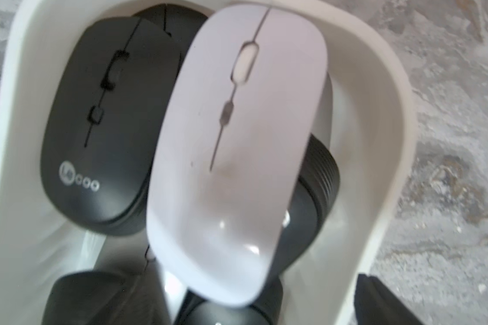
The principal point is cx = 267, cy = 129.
Prompt: I'm trying to figure out where the white mouse is compared to the tips of the gripper fingers. Can you give me x, y, z in inches? The axes follow the camera: x right, y down, z forward.
Response: (-0.1, -2.6, 0.3)

